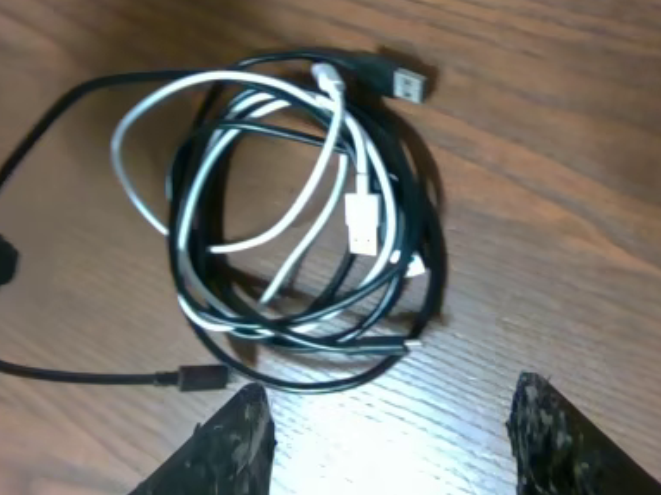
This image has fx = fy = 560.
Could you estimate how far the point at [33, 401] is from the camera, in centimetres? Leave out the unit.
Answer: 32.1
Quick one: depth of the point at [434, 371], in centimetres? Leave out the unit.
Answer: 23.4
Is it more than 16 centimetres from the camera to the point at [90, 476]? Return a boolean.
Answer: true
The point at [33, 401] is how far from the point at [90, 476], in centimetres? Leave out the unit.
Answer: 5.4
